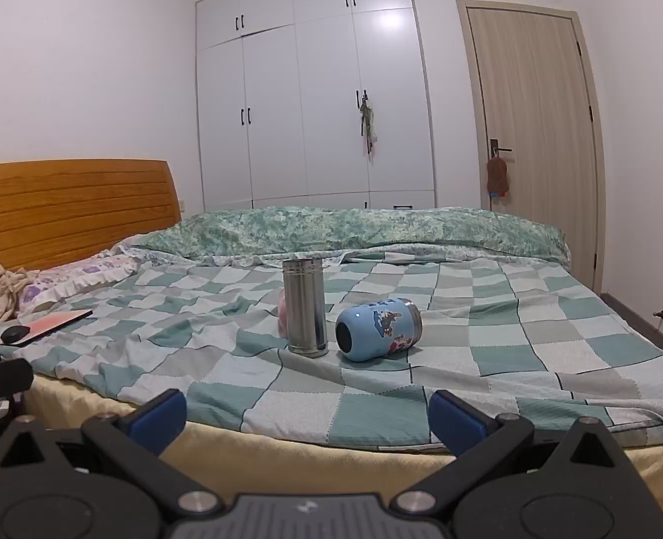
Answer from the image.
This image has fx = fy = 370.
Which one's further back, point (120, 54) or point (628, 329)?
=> point (120, 54)
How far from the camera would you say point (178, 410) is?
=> approximately 11 centimeters
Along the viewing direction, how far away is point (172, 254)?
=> approximately 147 centimeters
